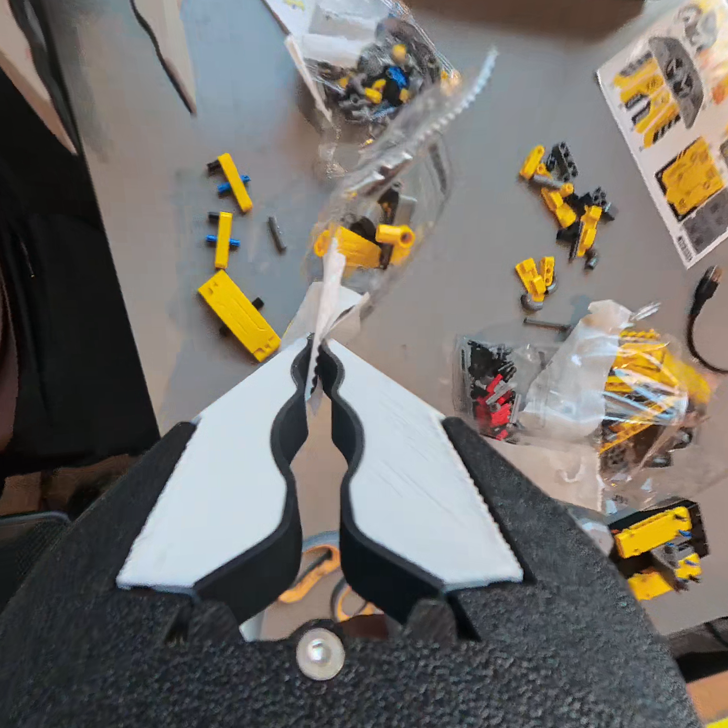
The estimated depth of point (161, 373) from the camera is twelve inches.
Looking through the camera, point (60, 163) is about fourteen inches away.
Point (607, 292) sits sixteen inches from the camera.
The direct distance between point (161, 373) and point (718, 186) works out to twenty inches.
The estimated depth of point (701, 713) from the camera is sixteen inches.
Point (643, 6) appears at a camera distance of fifteen inches.
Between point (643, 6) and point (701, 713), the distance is twenty-four inches.
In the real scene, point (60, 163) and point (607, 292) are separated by twenty inches, point to point.
